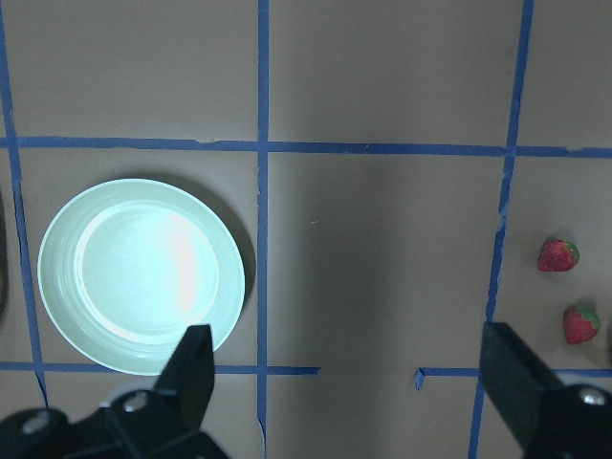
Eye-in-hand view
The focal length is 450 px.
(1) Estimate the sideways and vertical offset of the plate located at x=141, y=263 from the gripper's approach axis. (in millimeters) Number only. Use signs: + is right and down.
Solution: [-189, 55]
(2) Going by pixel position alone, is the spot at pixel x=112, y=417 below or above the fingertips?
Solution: below
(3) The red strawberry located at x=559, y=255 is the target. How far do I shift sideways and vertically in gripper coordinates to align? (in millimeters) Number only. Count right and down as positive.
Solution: [218, 43]
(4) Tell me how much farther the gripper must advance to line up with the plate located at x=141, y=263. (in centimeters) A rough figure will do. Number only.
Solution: 27
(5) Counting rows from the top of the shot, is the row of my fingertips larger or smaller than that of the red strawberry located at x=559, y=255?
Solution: larger
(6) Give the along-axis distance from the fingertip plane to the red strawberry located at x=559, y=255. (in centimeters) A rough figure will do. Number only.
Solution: 27
